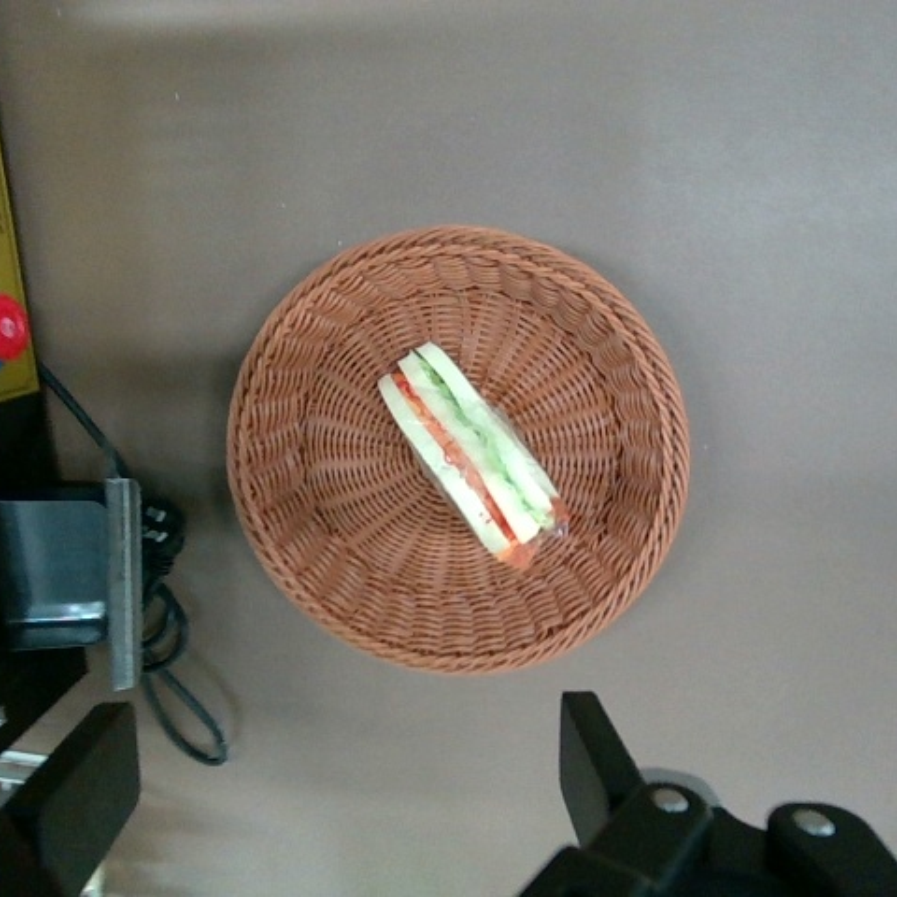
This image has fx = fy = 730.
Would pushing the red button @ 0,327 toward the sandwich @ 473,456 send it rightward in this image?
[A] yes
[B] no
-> [A]
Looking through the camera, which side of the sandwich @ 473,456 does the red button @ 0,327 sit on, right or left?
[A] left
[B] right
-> [A]
